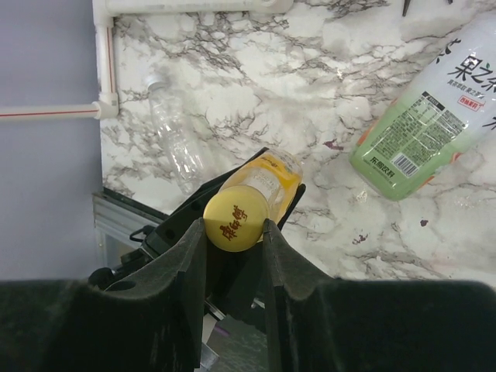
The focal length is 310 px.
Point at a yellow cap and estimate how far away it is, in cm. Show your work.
Pixel: (235, 215)
Opposite edges: (222, 249), (247, 186)
Span in pixels = √((247 − 222)² + (249 − 186)²) = 68 px
Physical span ≈ 3.2 cm
Depth = focal length × physical span / span in pixels = 310 × 3.2 / 68 = 14.6 cm
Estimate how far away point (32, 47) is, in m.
0.559
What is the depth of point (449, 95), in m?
0.266
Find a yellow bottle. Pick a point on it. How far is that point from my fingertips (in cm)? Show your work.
Where the fingertips would meet: at (238, 228), depth ≈ 14.9 cm
Yellow bottle: at (259, 193), depth ≈ 14.7 cm
Ahead = object depth − fingertip depth = 14.7 − 14.9 = -0.2 cm
Right of the fingertips ≈ 1.0 cm
Down from the fingertips ≈ -1.7 cm
Straight-line distance = √(ahead² + right² + down²) = √((-0.2)² + 1.0² + (-1.7)²) = 2.0 cm
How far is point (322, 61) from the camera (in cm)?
38.9
